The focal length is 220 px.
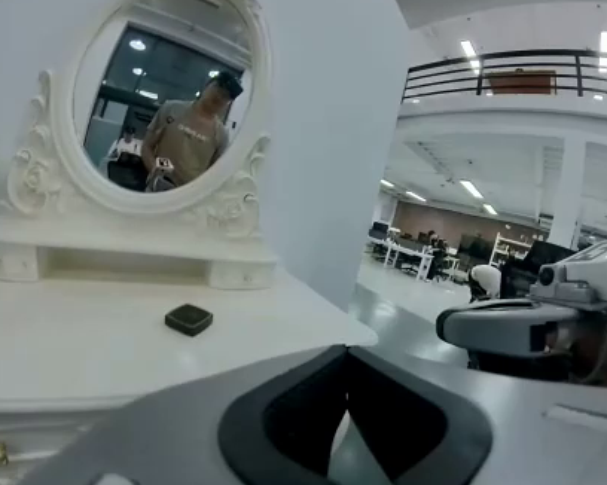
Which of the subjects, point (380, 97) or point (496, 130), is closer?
point (380, 97)

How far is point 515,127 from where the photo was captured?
170.3 centimetres

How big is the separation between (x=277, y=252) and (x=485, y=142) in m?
3.345

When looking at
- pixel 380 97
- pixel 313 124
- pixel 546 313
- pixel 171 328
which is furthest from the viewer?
pixel 380 97

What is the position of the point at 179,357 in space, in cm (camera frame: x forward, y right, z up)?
(30.5, -19.0, -17.0)

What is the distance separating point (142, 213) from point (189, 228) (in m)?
0.128

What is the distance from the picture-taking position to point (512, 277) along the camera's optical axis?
87.0 cm

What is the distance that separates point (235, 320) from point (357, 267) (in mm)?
754

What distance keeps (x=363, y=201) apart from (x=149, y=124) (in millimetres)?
843

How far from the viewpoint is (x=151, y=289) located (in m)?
0.470

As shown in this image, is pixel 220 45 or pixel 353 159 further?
pixel 353 159

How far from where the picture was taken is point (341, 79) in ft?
2.378

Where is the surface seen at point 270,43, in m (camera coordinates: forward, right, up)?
(0.531, -0.122, 0.574)

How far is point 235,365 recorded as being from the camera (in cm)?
32.4

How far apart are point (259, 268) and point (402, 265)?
5141 millimetres

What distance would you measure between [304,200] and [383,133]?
53.9 centimetres

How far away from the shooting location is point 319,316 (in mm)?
544

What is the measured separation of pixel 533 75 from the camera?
1.512m

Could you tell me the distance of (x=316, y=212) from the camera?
83.5 cm

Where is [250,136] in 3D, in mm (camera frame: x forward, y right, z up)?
(604, -156, 298)

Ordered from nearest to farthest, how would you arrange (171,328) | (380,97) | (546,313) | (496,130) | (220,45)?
(546,313), (171,328), (220,45), (380,97), (496,130)

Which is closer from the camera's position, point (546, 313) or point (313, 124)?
point (546, 313)

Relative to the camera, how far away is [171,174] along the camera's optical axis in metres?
0.556
